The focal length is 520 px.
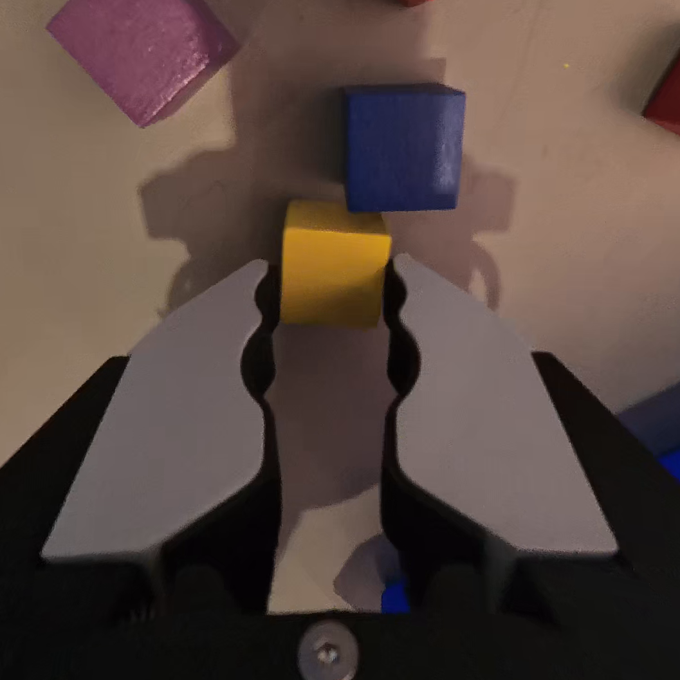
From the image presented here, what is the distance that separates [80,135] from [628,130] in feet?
0.465

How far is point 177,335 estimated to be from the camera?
0.328 feet

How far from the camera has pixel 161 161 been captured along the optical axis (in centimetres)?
13.1

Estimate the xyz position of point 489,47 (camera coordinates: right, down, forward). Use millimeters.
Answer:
(36, -72, 120)

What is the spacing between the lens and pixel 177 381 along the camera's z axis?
9.0cm

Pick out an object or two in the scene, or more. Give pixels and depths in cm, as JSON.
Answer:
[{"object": "yellow cube", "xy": [333, 264], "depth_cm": 12.1}, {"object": "purple cube", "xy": [143, 30], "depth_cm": 9.5}, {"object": "blue cube", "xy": [403, 147], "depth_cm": 10.8}]

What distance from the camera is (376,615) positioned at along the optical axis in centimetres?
5.6

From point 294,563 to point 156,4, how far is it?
7.62 inches

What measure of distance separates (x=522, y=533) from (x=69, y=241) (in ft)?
0.436

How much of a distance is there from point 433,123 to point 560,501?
7.6 cm

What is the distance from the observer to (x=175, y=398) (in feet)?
0.285

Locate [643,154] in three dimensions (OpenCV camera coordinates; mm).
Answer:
(81, -50, 135)

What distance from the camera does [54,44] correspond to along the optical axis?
4.55 inches

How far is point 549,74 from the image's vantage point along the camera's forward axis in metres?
0.124

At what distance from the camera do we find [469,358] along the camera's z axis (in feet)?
0.311
